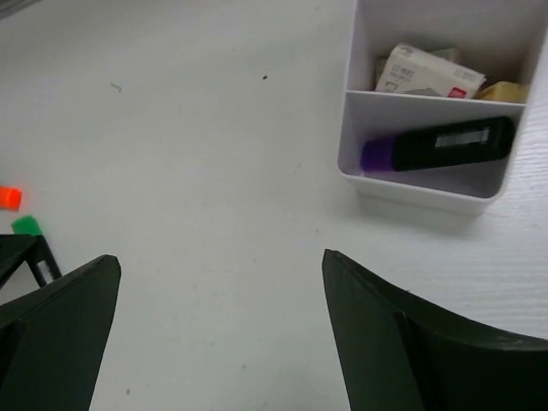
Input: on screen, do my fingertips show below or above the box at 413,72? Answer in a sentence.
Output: In the shot, the fingertips are below the box at 413,72.
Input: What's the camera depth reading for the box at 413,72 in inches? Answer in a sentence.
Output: The z-distance from the camera to the box at 413,72 is 9.6 inches.
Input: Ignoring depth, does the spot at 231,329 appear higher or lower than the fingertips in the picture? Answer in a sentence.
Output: The spot at 231,329 is lower in the picture.
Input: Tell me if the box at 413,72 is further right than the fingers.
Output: Yes.
